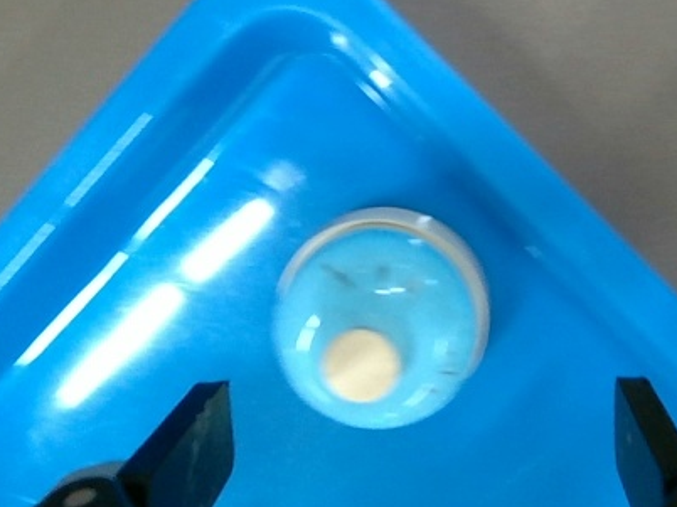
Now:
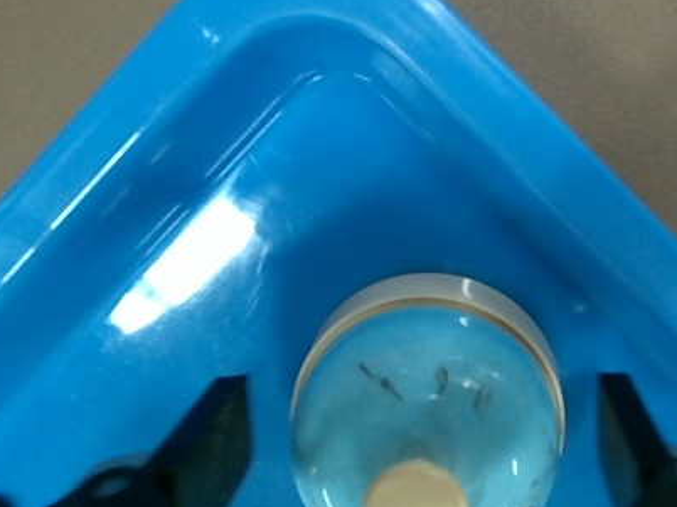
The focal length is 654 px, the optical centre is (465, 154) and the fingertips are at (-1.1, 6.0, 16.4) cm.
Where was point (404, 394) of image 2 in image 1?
[357, 285]
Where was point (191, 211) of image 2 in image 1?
[201, 160]
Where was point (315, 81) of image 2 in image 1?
[295, 60]
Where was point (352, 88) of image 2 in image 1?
[323, 64]
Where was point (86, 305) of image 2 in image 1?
[111, 247]
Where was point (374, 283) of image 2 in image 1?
[346, 214]
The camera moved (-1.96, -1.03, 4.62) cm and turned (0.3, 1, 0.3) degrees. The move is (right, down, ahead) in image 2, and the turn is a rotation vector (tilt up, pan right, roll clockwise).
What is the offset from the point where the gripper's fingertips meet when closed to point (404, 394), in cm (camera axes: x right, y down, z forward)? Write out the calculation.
In image 1: (357, 285)
Lens distortion: small
With the camera's turn undone = (357, 285) rotated by (-0.3, -1, -0.3) degrees = (346, 290)
Parallax in y = 290 - 394 = -104 px
Pixels from centre = 290 - 154 = 136 px
Depth = (focal length × move down - pixels from centre × move ahead) / parallax = (654 × (-1.03) - 136 × 4.62) / (-104) = (-673.62 - 628.32) / (-104) = -1301.94 / (-104) = 12.5 cm
Right of the camera = (x - centre x) × depth / focal length = (404 - 465) × 12.5 / 654 = -1.2 cm
Down from the camera = (y - centre y) × depth / focal length = (394 - 154) × 12.5 / 654 = 4.6 cm
From the fingertips = (right, down, depth) - fingertips = (-1.2, 4.6, 12.5) - (-1.1, 6.0, 16.4) = (-0.1, -1.4, -3.9) cm
Would closing now pinch that exact spot? no
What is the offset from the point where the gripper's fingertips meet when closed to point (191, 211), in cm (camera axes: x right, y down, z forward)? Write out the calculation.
In image 1: (201, 160)
Lens distortion: small
With the camera's turn undone = (201, 160) rotated by (-0.3, -1, -0.3) degrees = (188, 165)
Parallax in y = 165 - 211 = -46 px
Pixels from centre = 165 - 154 = 11 px
Depth = (focal length × move down - pixels from centre × move ahead) / parallax = (654 × (-1.03) - 11 × 4.62) / (-46) = (-673.62 - 50.82) / (-46) = -724.44 / (-46) = 15.7 cm
Right of the camera = (x - centre x) × depth / focal length = (191 - 465) × 15.7 / 654 = -6.6 cm
Down from the camera = (y - centre y) × depth / focal length = (211 - 154) × 15.7 / 654 = 1.4 cm
From the fingertips = (right, down, depth) - fingertips = (-6.6, 1.4, 15.7) - (-1.1, 6.0, 16.4) = (-5.5, -4.6, -0.7) cm
Would closing now pinch that exact spot? no
